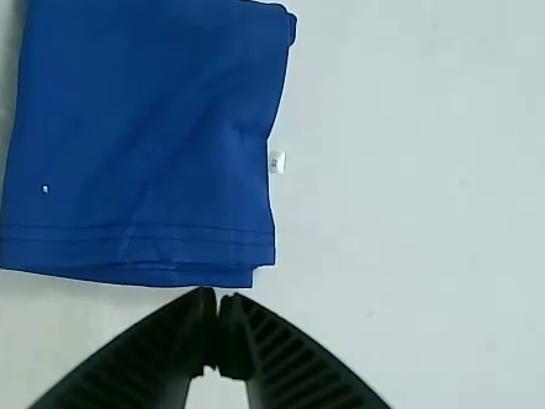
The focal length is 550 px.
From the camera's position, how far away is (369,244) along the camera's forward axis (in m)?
0.360

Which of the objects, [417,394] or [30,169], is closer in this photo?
[30,169]

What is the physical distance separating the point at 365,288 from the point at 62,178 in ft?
0.639

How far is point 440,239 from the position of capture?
0.382 m

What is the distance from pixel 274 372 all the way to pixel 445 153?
321 mm

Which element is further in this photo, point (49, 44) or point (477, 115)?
point (477, 115)

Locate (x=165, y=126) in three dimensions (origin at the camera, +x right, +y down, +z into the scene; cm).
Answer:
(-5.6, -4.1, 29.3)

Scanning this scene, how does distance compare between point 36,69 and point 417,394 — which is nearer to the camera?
point 36,69

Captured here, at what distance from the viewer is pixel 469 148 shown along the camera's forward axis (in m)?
0.401

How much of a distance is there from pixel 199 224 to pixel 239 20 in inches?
4.61

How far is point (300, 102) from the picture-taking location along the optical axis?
0.353 m

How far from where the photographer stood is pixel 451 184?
39.1 cm

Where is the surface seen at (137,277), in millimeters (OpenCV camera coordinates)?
(-69, 37, 280)

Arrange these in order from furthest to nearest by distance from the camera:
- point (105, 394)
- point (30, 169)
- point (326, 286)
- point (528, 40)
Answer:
point (528, 40) → point (326, 286) → point (30, 169) → point (105, 394)

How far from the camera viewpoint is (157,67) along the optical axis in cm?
29.7

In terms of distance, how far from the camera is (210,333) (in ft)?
0.404

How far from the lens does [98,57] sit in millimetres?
288

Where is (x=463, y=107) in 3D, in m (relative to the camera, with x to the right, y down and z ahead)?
(0.134, -0.068, 0.403)

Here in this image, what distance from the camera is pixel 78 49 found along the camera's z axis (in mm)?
285

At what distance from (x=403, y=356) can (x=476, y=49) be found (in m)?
0.226

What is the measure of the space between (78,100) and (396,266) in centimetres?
21.9

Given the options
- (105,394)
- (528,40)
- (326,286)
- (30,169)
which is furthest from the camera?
(528,40)

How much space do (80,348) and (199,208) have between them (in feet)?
0.313
